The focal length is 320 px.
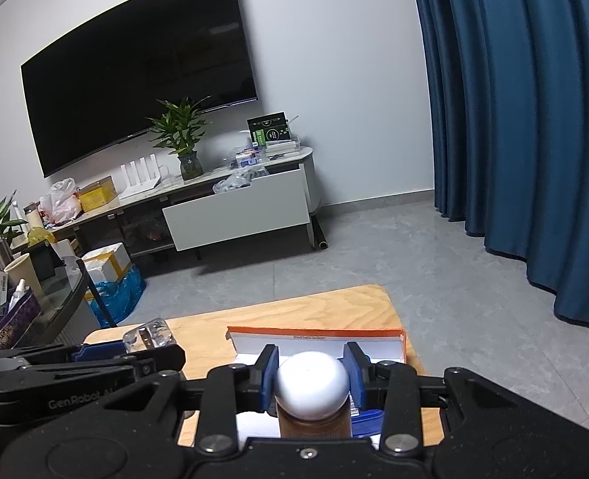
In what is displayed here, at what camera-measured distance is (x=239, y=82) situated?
1.448m

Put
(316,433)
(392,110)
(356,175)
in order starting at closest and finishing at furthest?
(316,433) < (392,110) < (356,175)

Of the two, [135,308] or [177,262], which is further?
[177,262]

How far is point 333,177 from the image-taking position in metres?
1.745

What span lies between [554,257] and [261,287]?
3.749 feet

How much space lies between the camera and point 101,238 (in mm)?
1431

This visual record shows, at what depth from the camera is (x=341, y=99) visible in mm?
1539

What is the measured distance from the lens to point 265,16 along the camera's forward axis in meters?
1.348

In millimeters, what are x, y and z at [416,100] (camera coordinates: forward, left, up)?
(1511, -638, 762)

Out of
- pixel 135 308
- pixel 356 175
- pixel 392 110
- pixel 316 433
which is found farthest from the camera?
pixel 356 175

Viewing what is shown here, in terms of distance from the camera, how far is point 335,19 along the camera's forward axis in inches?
53.01

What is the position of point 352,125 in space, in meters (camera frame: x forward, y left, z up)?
(1.601, -0.297, 0.610)

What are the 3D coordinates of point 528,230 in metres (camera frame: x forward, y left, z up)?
(1.010, -0.913, 0.062)

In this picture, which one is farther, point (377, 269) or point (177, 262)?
point (177, 262)

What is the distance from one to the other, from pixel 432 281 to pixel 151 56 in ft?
5.569

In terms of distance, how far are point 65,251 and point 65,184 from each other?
1.266 feet

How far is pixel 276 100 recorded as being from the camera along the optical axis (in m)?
1.546

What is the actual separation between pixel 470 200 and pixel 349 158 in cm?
68.3

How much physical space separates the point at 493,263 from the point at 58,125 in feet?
7.706

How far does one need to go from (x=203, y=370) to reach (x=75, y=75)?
183.3 cm

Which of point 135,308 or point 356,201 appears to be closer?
point 135,308

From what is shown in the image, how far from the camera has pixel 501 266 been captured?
3.622ft

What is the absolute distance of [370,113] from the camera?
5.141 ft
